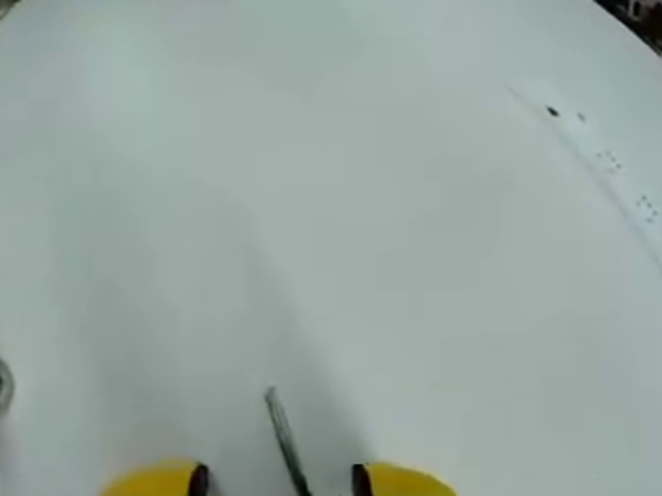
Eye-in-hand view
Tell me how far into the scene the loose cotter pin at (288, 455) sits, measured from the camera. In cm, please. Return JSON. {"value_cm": 12.4}
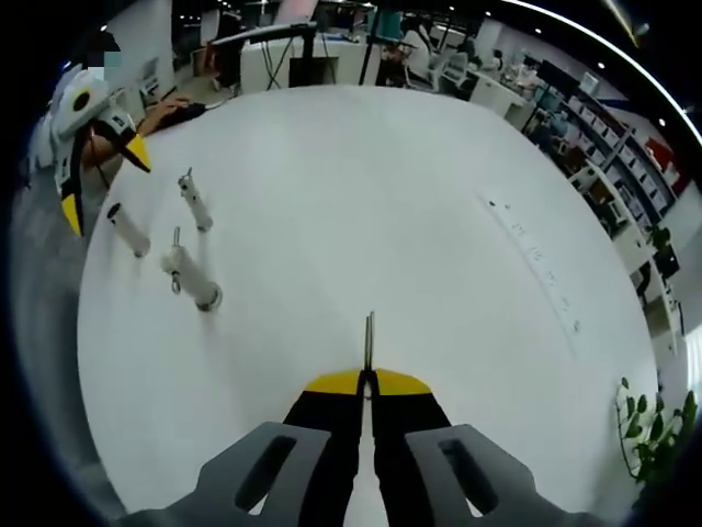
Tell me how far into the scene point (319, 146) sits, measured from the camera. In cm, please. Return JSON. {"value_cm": 28.7}
